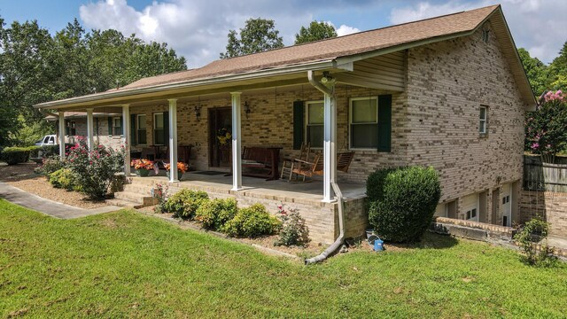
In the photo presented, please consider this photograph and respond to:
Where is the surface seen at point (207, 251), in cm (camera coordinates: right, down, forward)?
(-126, 153, 650)

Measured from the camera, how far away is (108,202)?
10.4 m

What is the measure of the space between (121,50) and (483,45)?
47291 millimetres

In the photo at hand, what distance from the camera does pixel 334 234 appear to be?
6.79 meters

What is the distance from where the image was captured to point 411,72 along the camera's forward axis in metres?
8.49

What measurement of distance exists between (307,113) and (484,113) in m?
5.66

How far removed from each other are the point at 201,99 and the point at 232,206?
6.36m

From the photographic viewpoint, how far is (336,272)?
5.73 metres

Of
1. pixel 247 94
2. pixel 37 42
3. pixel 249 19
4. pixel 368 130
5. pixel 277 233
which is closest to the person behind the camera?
pixel 277 233

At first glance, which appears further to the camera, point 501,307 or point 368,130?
point 368,130

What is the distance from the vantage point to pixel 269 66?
7270mm

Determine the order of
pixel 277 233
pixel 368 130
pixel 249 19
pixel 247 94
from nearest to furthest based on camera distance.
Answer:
pixel 277 233
pixel 368 130
pixel 247 94
pixel 249 19

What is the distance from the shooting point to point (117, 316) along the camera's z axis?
14.0 feet

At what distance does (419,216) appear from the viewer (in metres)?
6.93

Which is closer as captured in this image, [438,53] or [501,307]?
[501,307]

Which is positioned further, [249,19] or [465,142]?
[249,19]

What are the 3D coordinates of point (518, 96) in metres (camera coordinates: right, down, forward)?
(8.60, -2.32, 14.24)

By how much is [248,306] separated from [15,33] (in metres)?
26.0

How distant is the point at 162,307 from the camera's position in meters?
4.52

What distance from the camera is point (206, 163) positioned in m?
13.6

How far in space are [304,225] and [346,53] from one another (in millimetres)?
3145

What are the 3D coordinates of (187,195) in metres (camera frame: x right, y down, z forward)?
(-2.18, 0.81, 8.81)

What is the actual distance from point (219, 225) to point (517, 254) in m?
5.54
